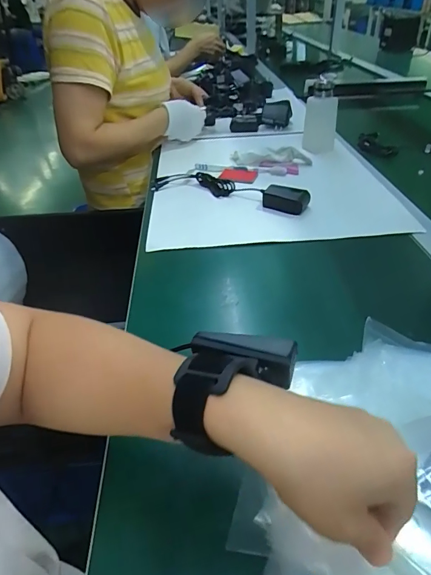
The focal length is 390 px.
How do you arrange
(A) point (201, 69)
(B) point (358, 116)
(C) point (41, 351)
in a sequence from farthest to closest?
(A) point (201, 69)
(B) point (358, 116)
(C) point (41, 351)

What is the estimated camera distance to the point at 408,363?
364mm

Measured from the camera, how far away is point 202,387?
0.21 metres

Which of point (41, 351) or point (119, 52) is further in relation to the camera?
point (119, 52)

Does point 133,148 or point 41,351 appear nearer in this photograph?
point 41,351

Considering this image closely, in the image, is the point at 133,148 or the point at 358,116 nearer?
the point at 133,148

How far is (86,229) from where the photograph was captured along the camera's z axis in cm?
88.7

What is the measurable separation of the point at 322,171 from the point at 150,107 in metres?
0.40

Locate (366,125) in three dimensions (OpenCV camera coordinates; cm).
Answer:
(55.6, -59.7, 144.6)

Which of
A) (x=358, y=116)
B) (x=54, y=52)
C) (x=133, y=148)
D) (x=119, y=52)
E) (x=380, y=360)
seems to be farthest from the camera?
(x=358, y=116)

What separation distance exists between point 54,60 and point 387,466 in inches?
31.47

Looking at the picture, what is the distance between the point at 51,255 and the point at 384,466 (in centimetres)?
86.9

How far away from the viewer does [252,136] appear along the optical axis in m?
0.99

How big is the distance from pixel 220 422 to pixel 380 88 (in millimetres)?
1438

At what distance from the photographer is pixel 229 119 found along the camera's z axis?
1037 mm

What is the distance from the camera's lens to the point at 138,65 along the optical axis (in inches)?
30.76

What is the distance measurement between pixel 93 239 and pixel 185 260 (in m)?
0.40

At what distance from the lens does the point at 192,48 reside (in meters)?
1.47

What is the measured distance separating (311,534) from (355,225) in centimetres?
44.6

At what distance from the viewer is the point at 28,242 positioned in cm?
89.4

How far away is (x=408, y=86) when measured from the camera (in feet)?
4.30

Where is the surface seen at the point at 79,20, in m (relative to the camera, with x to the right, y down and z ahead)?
(-0.232, -0.455, 0.677)

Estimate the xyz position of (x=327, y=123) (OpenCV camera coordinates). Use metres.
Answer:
(0.244, -0.357, 0.855)
